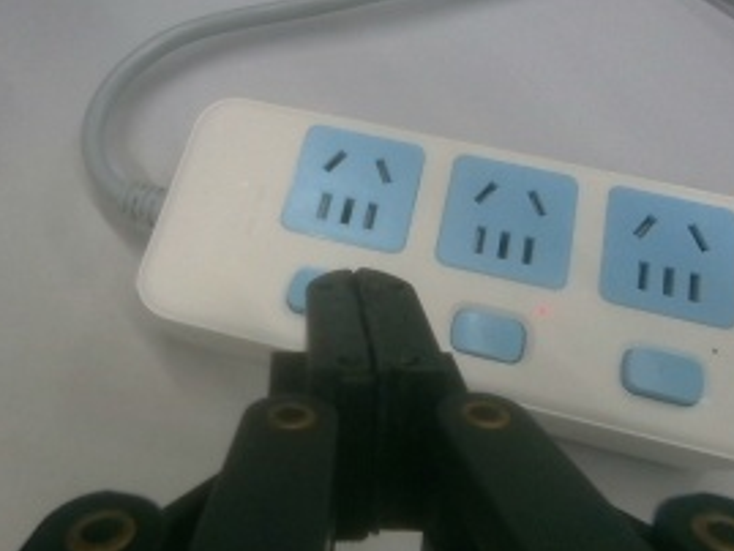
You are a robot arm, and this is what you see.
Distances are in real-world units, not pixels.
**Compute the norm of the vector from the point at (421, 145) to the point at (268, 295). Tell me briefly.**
About 6.1 centimetres.

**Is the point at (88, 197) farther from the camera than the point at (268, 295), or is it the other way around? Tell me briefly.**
the point at (88, 197)

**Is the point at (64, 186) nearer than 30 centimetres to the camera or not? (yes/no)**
yes

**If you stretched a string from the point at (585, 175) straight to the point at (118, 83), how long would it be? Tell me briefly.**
Straight line: 14.8 centimetres.

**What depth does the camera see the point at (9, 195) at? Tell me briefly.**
It's 18.8 centimetres away.

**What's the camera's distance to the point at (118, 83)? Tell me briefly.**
Approximately 19.0 centimetres.

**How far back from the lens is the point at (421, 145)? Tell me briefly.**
The point at (421, 145) sits about 17.0 centimetres away.

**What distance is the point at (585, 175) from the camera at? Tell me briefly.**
About 17.0 centimetres.

